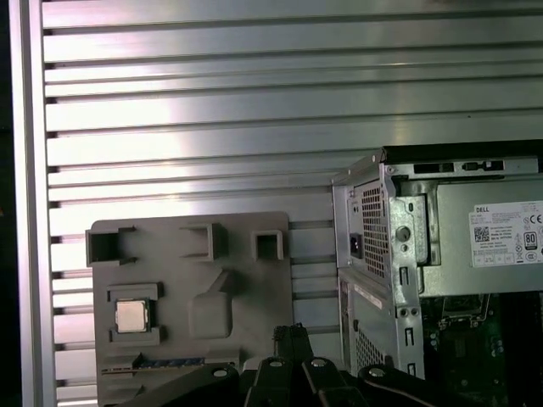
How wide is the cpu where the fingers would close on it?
3.4 cm.
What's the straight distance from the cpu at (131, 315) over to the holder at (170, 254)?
7.5 cm.
